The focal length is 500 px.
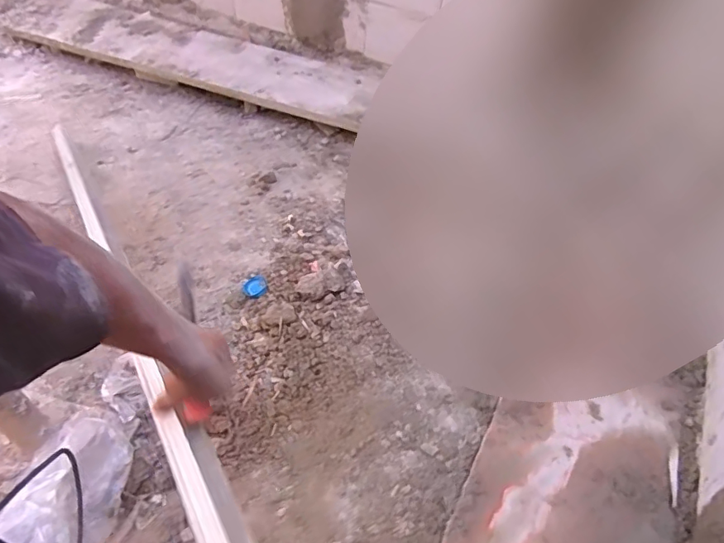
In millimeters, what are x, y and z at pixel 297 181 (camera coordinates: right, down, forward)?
(-195, -271, 1500)

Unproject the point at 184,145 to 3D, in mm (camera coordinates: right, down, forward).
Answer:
(-584, -414, 1629)

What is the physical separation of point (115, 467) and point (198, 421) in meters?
0.404

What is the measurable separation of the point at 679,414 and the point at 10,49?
2.506 m

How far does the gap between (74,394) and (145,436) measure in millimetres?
206

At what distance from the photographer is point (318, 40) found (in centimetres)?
176.3

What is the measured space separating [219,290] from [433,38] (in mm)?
1037

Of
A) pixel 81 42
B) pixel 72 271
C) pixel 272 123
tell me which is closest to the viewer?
pixel 72 271

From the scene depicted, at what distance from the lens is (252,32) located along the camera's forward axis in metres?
1.845

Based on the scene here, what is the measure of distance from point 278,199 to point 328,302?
42.8 centimetres

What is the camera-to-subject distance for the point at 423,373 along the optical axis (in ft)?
3.266

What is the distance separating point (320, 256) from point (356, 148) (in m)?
0.533

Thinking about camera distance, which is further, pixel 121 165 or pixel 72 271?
pixel 121 165

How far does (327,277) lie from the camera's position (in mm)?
1193

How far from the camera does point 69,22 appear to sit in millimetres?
1947

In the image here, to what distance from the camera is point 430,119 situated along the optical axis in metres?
1.595

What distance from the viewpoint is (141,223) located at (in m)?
1.361

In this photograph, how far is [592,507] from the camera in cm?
77.1

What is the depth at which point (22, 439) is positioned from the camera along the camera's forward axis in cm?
84.5

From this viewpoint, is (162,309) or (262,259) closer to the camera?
(162,309)

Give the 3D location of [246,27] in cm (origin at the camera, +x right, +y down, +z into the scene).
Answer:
(-43.0, -90.3, 184.0)

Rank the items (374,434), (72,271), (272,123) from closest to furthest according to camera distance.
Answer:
(72,271)
(374,434)
(272,123)

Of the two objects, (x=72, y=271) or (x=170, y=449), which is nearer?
(x=72, y=271)
